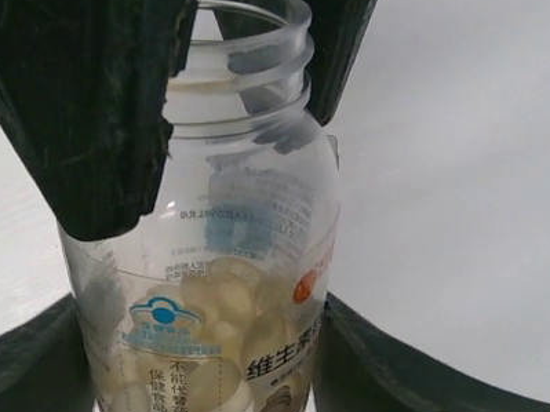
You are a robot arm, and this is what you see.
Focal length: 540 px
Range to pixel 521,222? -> Roughly 13.3 in.
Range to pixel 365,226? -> Roughly 12.9 in.
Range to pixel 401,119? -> Roughly 13.3 in.
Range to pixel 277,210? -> Roughly 3.2 in.
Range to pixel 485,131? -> Roughly 13.4 in.
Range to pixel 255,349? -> Roughly 3.5 in.
